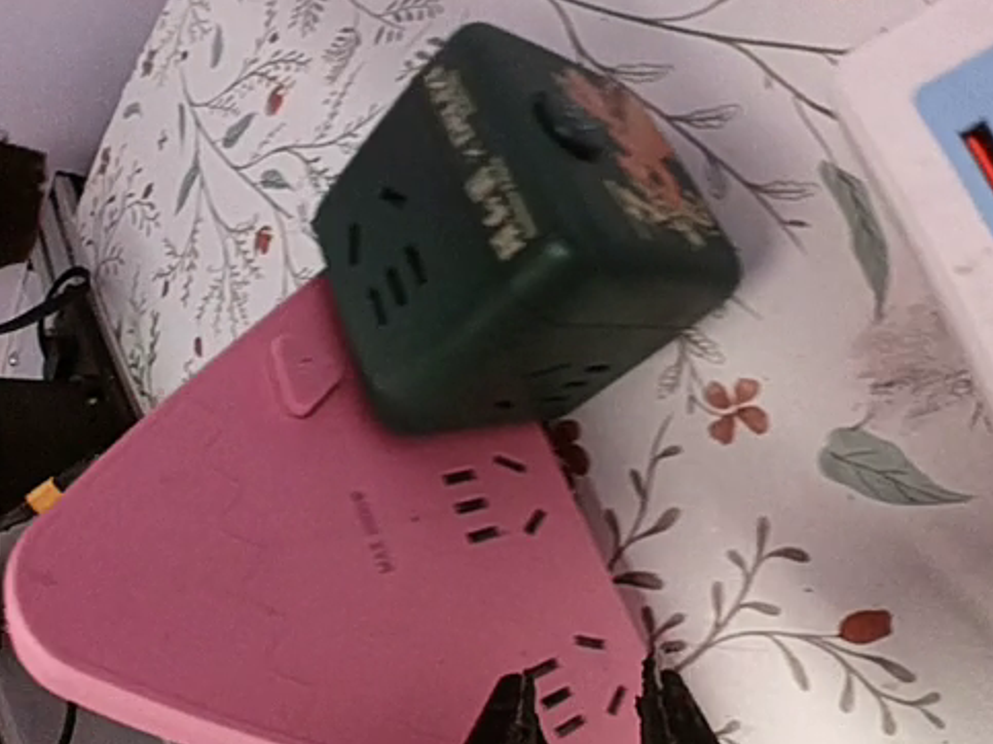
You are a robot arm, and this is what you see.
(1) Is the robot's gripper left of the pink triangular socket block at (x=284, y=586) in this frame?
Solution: No.
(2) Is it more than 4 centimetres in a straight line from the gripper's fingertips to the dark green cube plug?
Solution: Yes.
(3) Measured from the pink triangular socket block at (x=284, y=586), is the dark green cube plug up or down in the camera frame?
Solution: up
